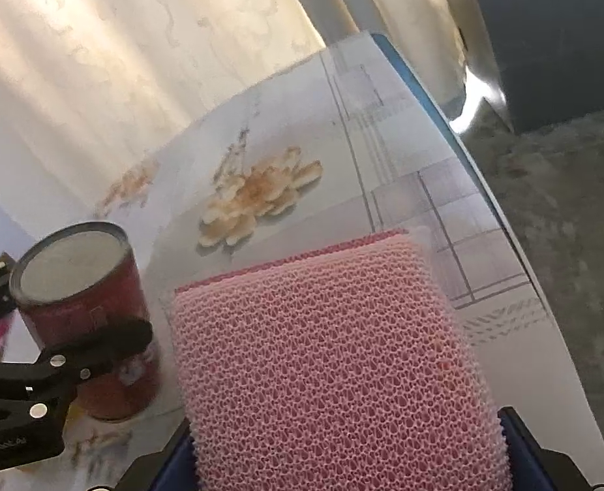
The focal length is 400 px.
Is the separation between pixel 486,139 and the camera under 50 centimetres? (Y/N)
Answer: N
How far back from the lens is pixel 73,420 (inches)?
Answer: I'd estimate 10.7 inches.
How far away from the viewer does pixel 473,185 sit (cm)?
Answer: Depth: 20.5 centimetres.
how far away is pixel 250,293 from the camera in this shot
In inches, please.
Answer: Depth: 4.5 inches.
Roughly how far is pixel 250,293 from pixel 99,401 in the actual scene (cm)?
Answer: Roughly 12.6 centimetres.
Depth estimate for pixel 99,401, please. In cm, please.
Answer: 17.6 centimetres from the camera.
